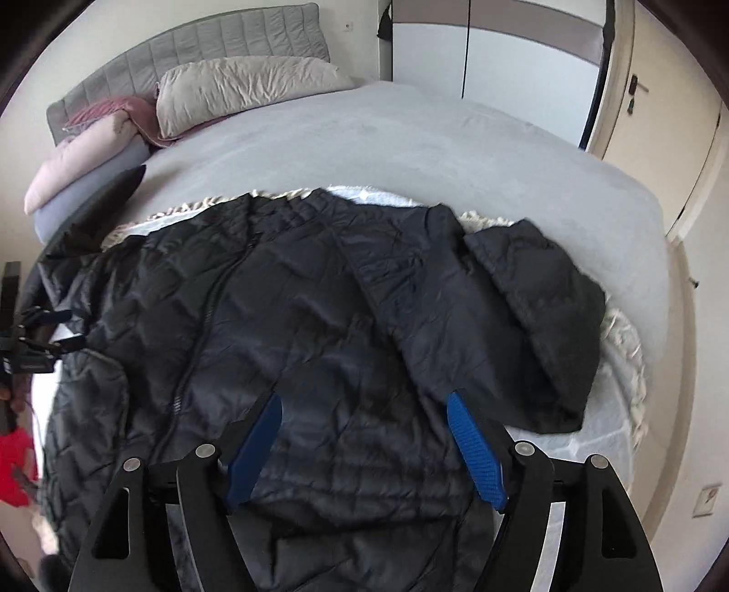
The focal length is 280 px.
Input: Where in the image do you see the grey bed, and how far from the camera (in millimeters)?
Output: (410, 136), 586 millimeters
